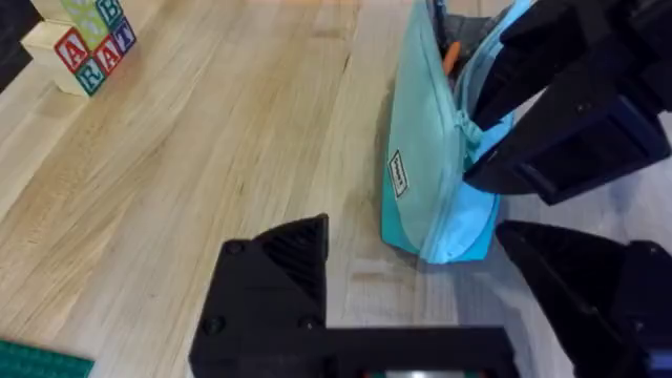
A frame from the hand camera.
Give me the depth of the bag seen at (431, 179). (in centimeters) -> 24 cm
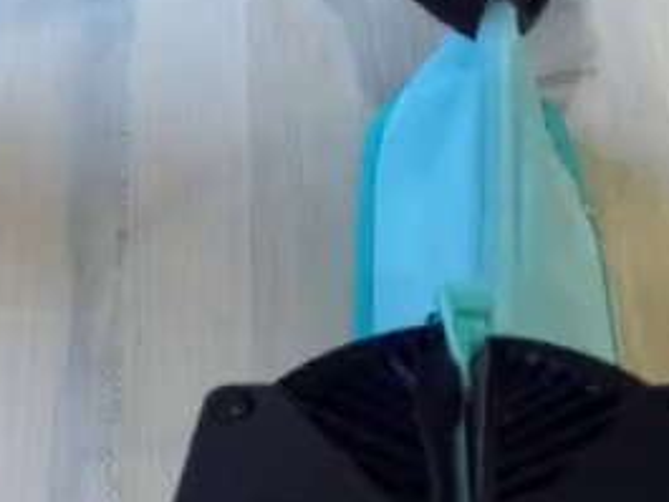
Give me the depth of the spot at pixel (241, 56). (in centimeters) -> 37 cm
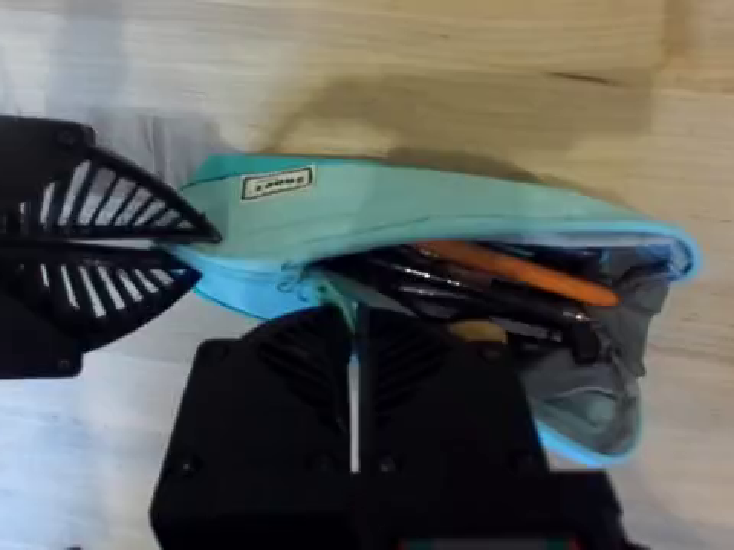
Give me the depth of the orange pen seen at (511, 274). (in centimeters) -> 24 cm
